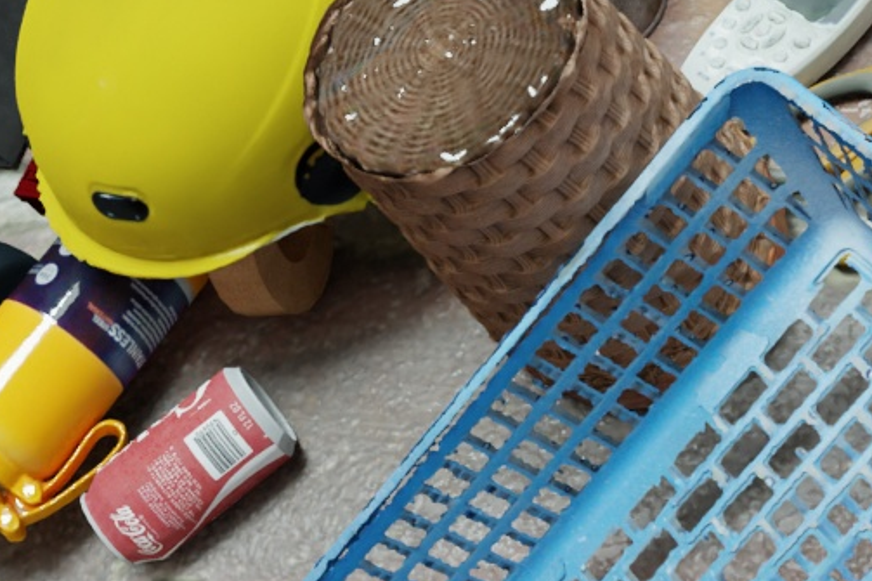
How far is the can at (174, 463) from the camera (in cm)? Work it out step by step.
Edges: (101, 537), (271, 399)
Real size ≈ 10.5 cm
Size in the image = √((271 - 101)² + (537 - 399)²) = 219 px
Focal length ≈ 1590 px
Depth = focal length × real size / size in the image = 1590 × 10.5 / 219 = 76.2 cm
